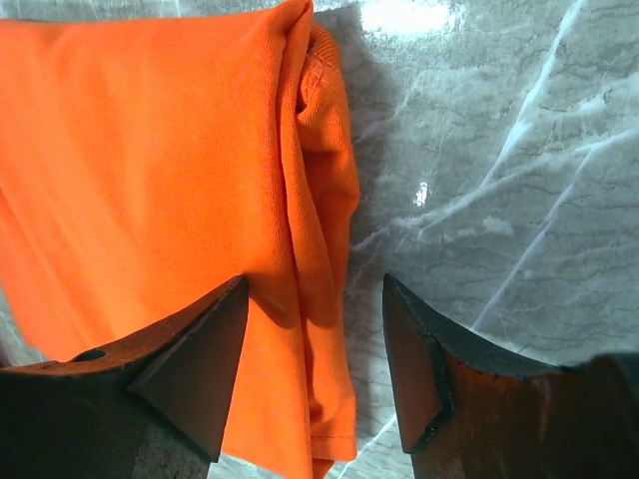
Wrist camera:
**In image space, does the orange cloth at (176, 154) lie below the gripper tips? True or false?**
False.

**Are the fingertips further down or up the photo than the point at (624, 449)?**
Up.

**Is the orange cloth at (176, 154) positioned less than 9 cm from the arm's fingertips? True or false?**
True.

